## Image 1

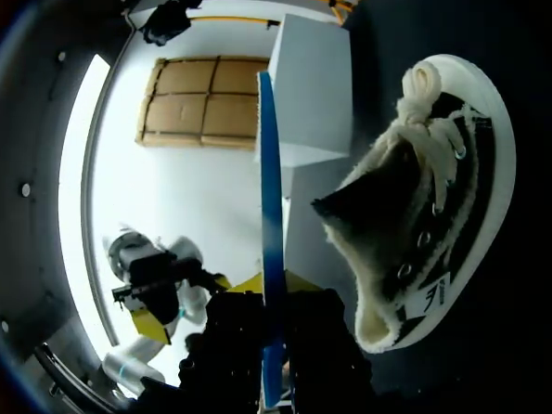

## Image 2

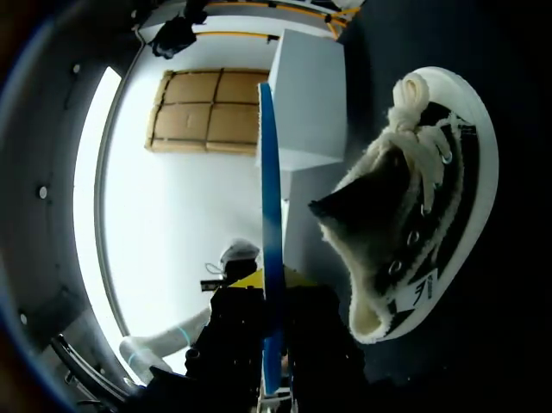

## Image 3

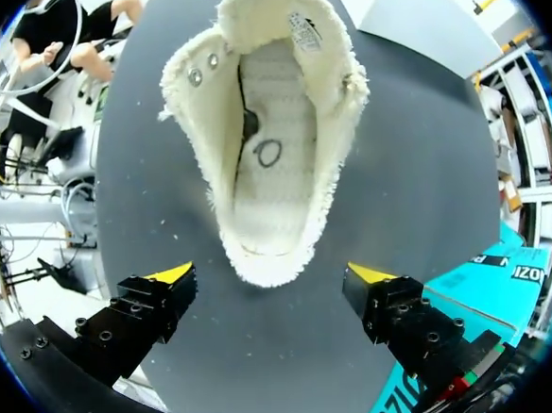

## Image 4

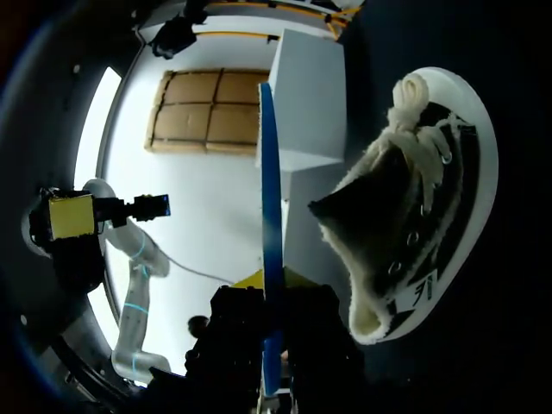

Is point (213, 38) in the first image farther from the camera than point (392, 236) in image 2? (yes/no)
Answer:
Yes
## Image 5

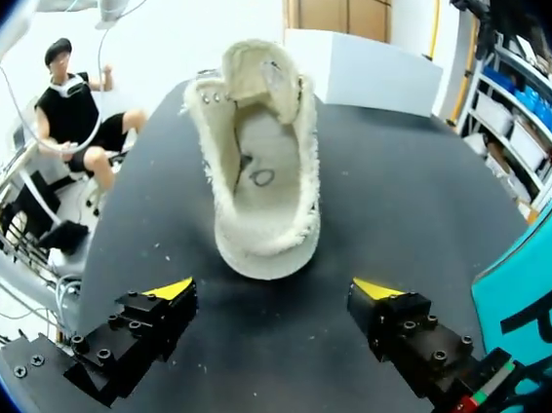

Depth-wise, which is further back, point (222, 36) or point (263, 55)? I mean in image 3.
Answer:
point (263, 55)
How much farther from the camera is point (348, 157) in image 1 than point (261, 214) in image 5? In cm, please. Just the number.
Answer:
15.0
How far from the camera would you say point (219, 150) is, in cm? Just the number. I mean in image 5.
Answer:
14.7
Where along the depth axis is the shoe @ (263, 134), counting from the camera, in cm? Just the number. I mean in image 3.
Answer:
16.0
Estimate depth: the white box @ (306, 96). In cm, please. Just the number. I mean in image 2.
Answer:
28.0
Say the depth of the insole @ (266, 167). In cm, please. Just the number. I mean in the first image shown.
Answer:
9.1
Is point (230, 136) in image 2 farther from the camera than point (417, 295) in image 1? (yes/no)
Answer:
Yes
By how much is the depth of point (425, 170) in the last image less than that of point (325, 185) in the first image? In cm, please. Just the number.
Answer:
18.1
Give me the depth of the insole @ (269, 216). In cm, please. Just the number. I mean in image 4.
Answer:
7.9
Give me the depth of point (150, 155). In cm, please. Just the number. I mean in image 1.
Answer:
136.7
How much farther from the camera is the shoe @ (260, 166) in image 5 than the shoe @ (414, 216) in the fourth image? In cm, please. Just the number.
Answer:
12.6
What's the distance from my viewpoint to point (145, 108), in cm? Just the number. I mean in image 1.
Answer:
120.6
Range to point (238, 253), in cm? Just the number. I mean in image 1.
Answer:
157.1
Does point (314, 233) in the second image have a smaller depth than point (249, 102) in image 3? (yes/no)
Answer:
No
